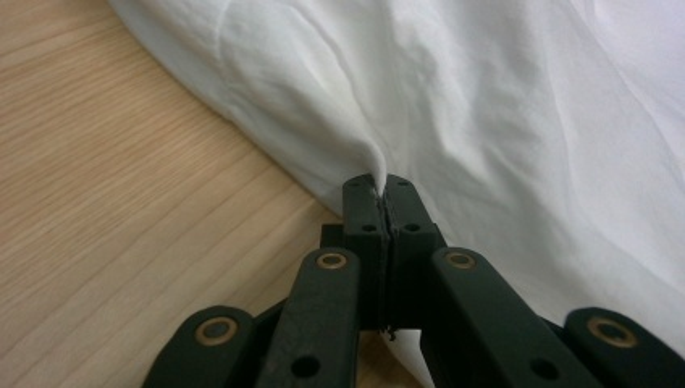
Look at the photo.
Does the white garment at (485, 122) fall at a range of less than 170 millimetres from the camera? Yes
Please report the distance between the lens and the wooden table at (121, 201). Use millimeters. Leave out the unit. 108
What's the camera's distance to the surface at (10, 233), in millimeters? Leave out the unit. 100
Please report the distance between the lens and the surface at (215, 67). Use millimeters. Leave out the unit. 112
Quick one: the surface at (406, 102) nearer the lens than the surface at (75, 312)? No
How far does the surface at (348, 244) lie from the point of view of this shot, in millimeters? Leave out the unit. 78
